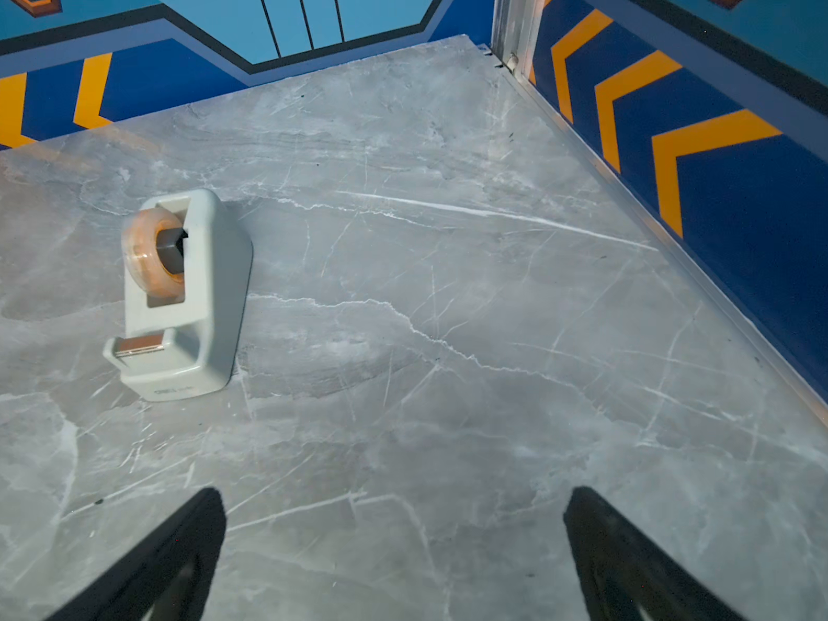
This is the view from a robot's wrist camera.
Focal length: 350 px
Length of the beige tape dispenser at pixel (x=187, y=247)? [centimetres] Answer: Approximately 12.0 centimeters
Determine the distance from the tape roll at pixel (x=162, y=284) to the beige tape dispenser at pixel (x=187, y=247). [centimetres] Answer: Approximately 2.4 centimeters
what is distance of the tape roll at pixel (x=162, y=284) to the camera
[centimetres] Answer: Approximately 19.8 centimeters
